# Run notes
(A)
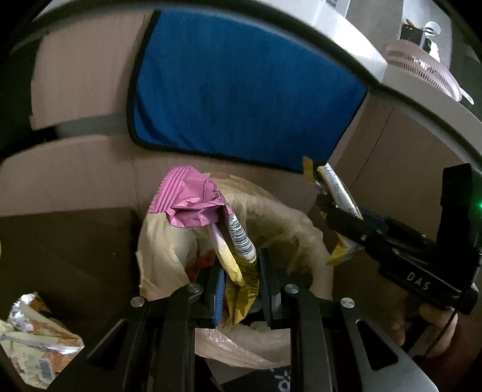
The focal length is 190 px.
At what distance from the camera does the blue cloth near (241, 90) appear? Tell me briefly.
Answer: Maybe 7.8 inches.
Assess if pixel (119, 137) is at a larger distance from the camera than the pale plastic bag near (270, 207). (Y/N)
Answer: N
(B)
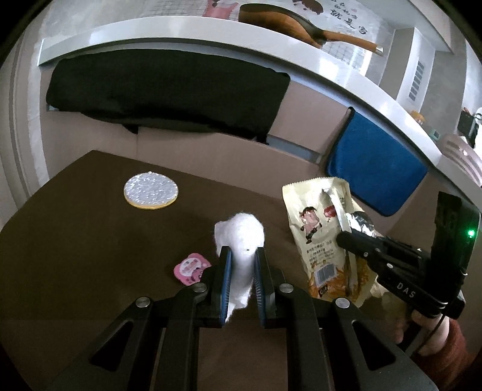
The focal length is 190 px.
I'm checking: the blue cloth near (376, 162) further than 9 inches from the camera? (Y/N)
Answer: Y
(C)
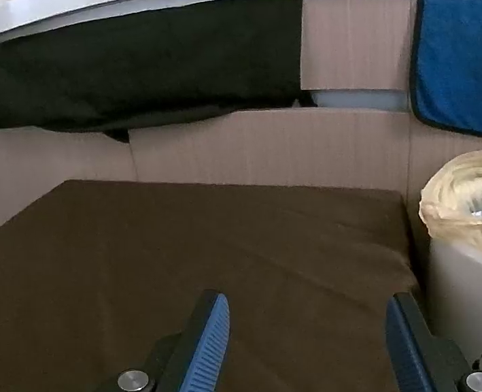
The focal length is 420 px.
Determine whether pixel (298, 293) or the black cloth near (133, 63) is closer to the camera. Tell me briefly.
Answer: Closer: pixel (298, 293)
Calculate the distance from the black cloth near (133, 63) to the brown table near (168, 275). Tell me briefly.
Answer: The distance is about 12.9 inches.
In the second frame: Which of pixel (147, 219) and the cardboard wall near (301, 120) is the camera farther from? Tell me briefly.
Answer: That would be the cardboard wall near (301, 120).
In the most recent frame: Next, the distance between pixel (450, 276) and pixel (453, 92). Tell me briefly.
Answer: Approximately 9.8 inches.
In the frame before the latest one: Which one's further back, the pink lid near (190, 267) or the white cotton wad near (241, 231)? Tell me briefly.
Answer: The pink lid, it's more distant.
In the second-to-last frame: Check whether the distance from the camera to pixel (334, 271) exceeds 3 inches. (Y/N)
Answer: Y
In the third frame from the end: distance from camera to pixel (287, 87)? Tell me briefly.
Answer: Approximately 8.4 inches.
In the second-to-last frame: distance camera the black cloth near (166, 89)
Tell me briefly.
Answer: The depth is 11.5 inches.
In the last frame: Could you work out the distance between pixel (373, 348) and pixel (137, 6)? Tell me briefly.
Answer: 21.9 inches or so.
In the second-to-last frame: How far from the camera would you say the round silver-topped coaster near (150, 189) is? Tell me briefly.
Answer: The depth is 12.7 inches.
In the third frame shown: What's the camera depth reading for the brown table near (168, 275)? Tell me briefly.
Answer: Estimated at 17.4 inches.
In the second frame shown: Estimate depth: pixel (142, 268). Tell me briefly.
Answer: Around 8.2 inches.
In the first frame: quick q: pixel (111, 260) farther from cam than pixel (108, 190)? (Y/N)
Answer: N
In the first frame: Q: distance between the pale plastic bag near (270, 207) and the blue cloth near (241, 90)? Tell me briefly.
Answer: They're about 7.1 inches apart.
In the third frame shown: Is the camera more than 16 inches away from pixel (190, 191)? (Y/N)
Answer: Y
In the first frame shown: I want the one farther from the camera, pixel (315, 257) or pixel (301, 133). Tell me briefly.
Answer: That's pixel (301, 133).
